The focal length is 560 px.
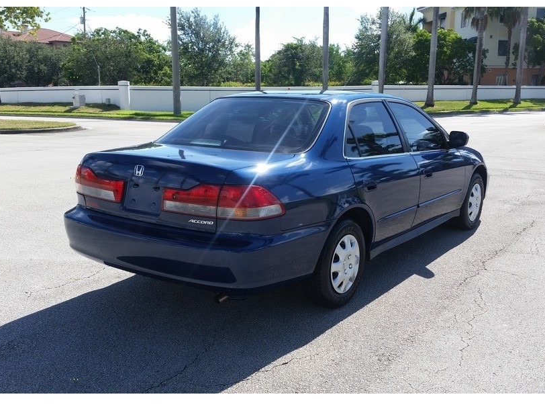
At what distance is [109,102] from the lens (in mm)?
38753

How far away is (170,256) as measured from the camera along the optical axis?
3.55 m

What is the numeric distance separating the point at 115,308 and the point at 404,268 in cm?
257

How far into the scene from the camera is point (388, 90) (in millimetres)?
40674

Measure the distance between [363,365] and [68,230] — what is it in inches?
91.9

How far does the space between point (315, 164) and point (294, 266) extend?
2.44 ft

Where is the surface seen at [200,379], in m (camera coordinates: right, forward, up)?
(-0.41, 3.25, -1.00)

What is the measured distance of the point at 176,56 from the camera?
31.1 meters

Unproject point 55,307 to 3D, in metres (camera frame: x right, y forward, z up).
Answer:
(-1.62, 4.25, -0.77)

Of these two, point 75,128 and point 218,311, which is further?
point 75,128

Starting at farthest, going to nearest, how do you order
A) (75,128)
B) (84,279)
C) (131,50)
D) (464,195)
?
(131,50) → (75,128) → (464,195) → (84,279)

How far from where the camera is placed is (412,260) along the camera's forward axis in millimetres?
5421

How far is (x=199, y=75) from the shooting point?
1969 inches

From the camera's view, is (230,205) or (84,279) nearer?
(230,205)

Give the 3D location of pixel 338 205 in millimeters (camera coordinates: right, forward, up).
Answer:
(468, 3985, -5)

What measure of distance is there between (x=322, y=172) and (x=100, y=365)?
1892 mm

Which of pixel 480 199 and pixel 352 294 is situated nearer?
pixel 352 294

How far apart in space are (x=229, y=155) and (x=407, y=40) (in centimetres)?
5171

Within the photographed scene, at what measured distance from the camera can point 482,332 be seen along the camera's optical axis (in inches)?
153

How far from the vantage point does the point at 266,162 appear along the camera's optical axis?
377 centimetres

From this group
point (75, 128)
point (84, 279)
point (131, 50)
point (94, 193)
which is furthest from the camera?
point (131, 50)

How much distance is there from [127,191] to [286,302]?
1473 millimetres

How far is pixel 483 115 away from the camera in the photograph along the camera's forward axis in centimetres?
3445
